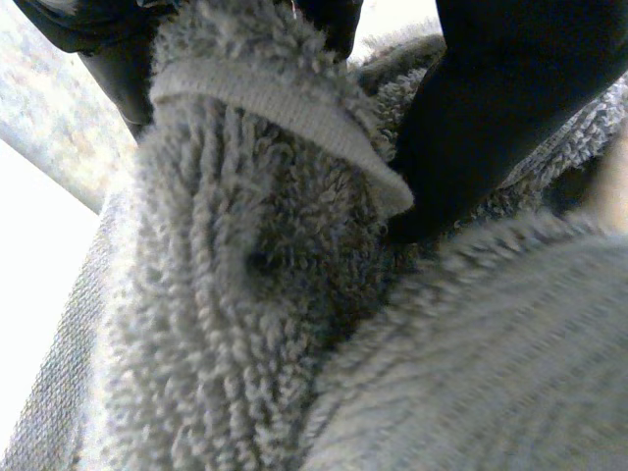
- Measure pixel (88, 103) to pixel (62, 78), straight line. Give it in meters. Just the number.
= 0.037
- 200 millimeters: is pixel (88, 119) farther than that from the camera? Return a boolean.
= True
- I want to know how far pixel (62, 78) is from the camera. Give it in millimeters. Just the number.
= 432
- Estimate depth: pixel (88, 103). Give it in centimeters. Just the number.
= 44.0
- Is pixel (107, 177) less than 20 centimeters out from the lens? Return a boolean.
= False
